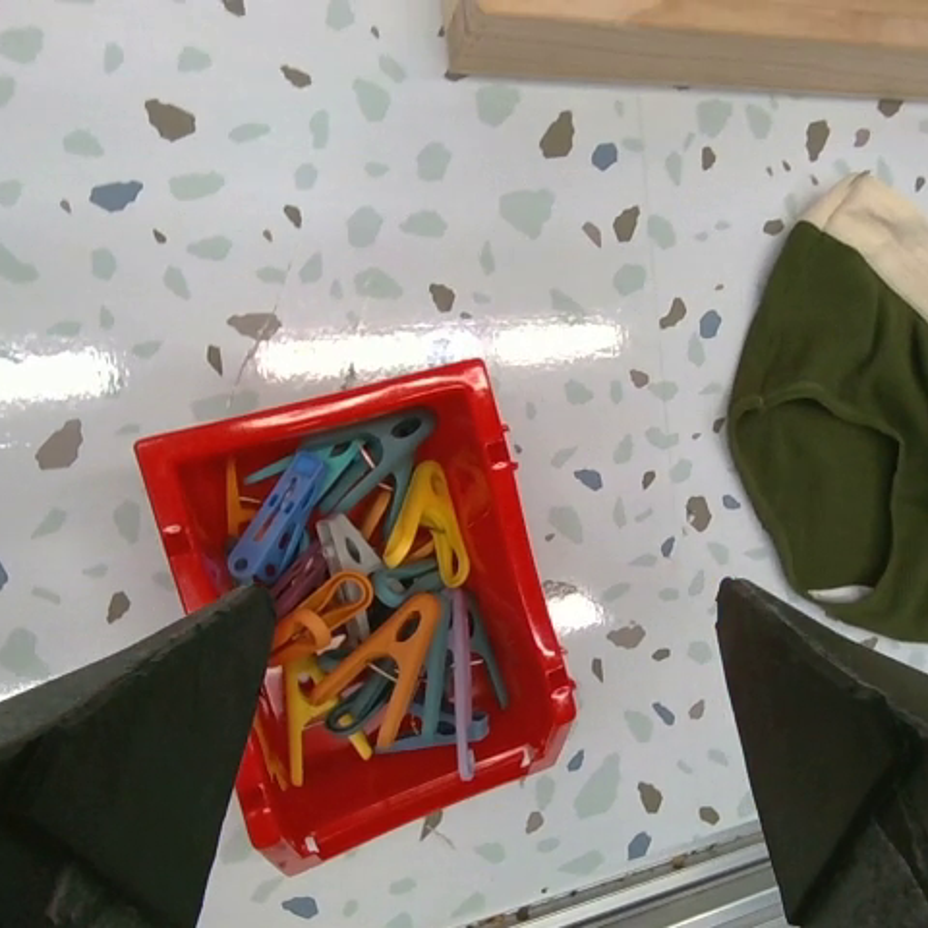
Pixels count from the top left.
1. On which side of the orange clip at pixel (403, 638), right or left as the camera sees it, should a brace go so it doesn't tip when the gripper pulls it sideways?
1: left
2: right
2: right
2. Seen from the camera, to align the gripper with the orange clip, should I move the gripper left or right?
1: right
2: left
2: left
